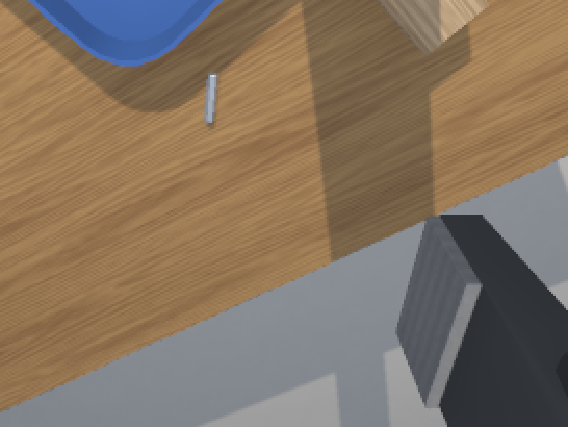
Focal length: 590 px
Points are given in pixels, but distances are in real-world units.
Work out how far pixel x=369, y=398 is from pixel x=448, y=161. Looks like 135.9 cm.
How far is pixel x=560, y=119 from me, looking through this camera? It's roughly 47.3 cm from the lens.
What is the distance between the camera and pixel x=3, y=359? Around 55.4 cm.
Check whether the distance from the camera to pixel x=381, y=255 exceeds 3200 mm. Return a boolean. false
